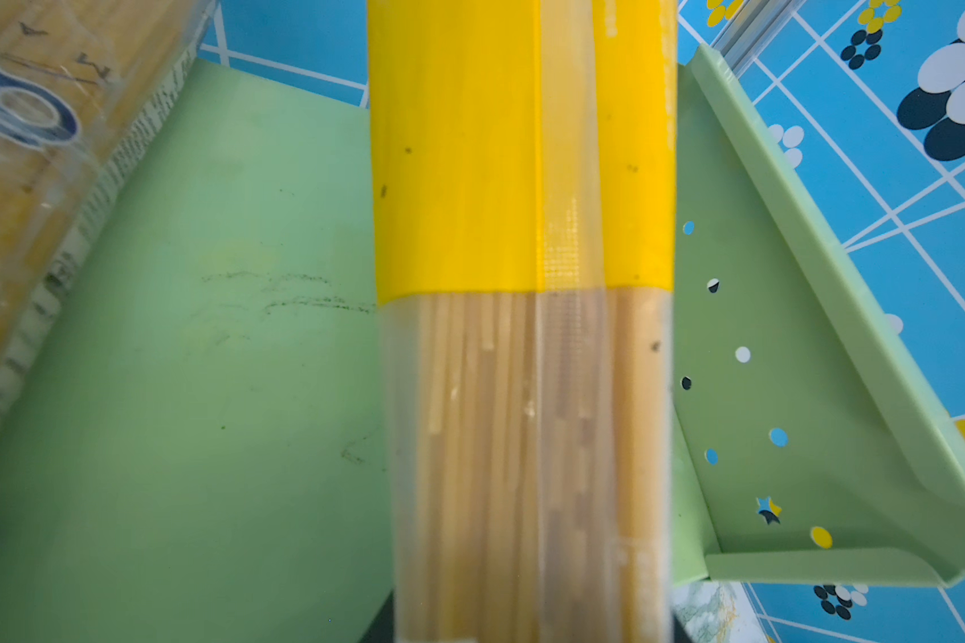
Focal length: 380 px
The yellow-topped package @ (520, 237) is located 7 cm from the end effector's fingertips.
